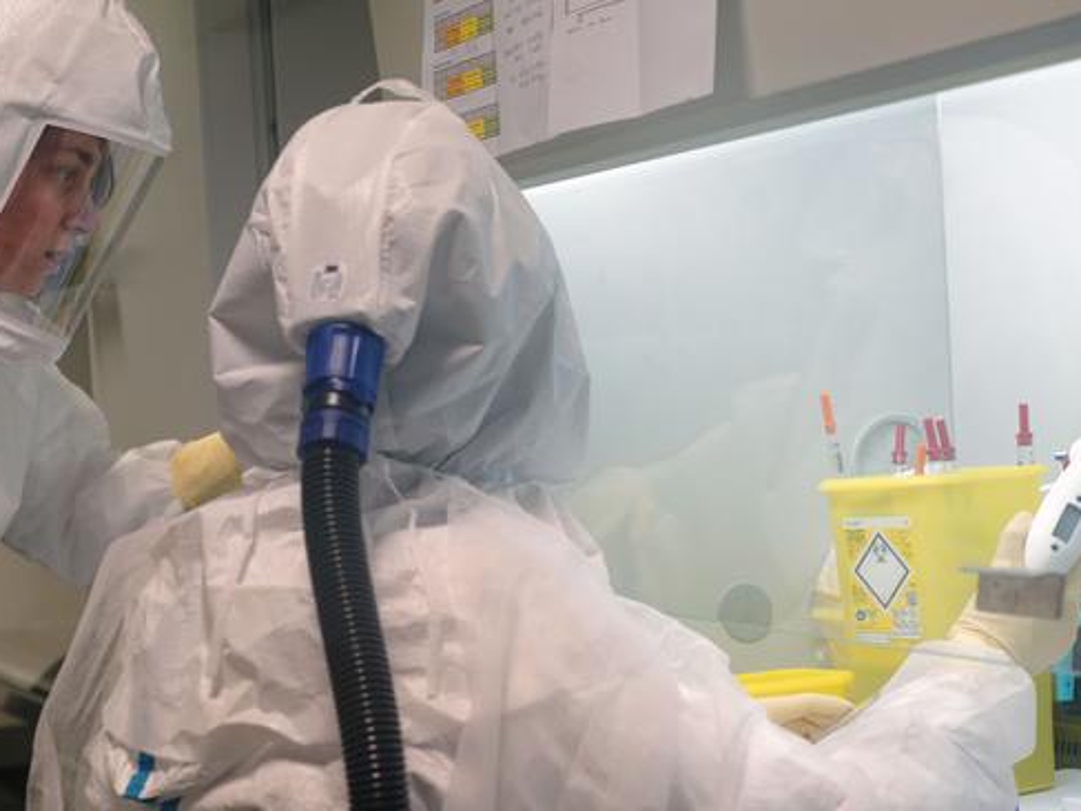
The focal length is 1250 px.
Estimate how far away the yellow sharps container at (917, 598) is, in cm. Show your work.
Opposite edges: (1021, 464), (1021, 792)
True size ≈ 32.3 cm
Size in the image = 792 − 464 = 328 px
Depth = focal length × true size ÷ size in the image = 1250 × 32.3 ÷ 328 = 123.1 cm
